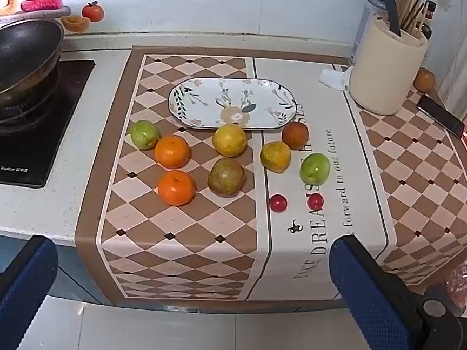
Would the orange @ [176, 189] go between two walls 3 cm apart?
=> No
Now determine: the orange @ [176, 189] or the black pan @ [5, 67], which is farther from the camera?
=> black pan
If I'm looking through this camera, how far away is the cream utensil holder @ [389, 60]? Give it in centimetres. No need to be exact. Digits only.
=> 62
